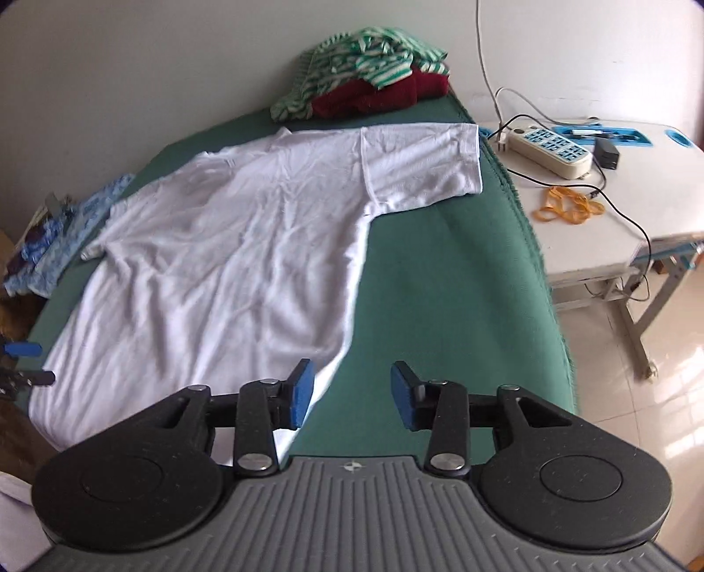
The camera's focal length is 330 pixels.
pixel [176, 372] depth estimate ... 24.0 cm
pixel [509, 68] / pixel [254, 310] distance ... 74.8 cm
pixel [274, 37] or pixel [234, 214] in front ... pixel [234, 214]
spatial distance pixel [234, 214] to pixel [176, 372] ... 20.7 cm
